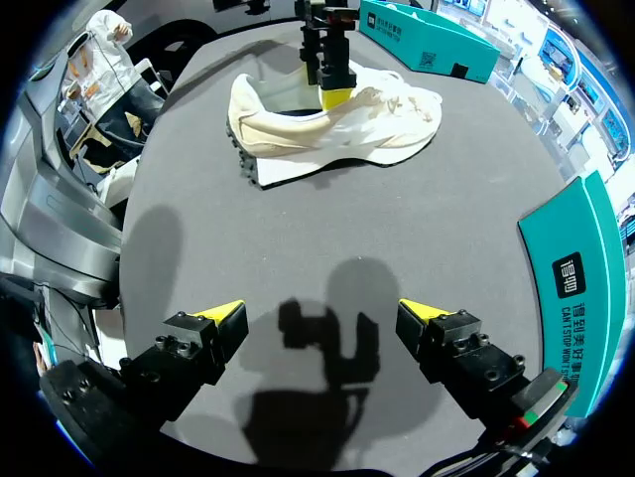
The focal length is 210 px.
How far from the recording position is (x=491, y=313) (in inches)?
7.00

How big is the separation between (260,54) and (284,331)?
635 millimetres

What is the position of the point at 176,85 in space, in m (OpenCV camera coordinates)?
(-0.426, -0.417, 0.394)

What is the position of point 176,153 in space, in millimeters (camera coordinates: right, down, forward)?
(-250, -129, 281)

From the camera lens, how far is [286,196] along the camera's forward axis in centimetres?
24.0

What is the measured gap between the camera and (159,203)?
24.6 cm

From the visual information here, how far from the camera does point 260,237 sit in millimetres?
223

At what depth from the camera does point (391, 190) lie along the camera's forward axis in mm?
240

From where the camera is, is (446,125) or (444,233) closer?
(444,233)

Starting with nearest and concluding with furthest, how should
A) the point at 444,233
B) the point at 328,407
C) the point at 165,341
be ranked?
the point at 165,341 < the point at 328,407 < the point at 444,233

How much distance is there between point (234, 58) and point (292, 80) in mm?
442

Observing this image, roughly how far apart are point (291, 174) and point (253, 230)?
0.079m

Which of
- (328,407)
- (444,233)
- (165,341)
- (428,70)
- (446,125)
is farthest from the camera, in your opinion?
(428,70)

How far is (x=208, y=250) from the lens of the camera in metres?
0.218

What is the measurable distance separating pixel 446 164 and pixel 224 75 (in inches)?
20.58

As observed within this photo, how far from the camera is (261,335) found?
185 millimetres

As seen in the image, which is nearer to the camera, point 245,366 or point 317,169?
point 245,366

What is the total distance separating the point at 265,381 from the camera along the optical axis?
16.7 cm

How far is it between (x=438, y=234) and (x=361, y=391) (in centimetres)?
19.1

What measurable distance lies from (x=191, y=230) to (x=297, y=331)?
0.175 metres

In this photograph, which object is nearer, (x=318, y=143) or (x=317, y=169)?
(x=318, y=143)

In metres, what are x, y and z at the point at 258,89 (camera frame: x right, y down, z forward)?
(-0.070, -0.153, 0.188)

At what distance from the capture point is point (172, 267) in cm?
21.1
